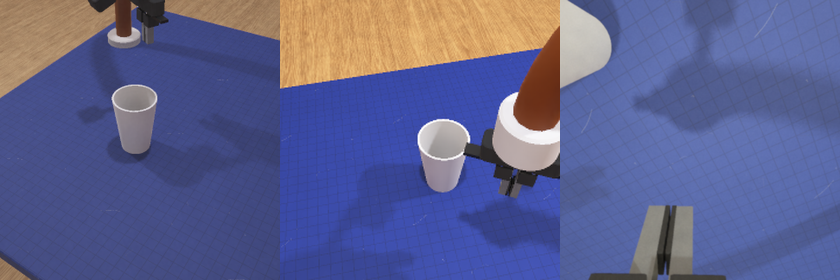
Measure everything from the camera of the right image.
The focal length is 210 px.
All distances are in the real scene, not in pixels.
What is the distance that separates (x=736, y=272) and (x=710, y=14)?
1.224ft

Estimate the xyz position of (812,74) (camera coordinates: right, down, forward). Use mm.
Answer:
(119, -69, 224)

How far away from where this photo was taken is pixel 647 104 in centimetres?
23.4

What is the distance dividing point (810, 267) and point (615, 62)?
412 mm

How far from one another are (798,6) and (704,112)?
0.14 metres

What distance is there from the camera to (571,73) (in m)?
0.14

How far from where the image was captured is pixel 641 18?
7.92 inches

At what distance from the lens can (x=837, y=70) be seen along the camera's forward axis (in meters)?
0.22

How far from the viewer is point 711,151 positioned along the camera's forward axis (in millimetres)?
259

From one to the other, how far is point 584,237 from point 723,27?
0.35 meters

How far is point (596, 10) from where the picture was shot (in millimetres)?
198

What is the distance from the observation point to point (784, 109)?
0.782 feet

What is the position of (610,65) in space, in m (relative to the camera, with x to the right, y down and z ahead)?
(-0.095, -0.079, 0.218)

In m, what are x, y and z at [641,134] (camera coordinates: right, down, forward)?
(-0.070, -0.007, 0.249)

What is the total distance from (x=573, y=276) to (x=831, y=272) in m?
0.43

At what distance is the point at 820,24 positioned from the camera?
20.6 centimetres

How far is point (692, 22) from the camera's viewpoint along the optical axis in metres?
0.20
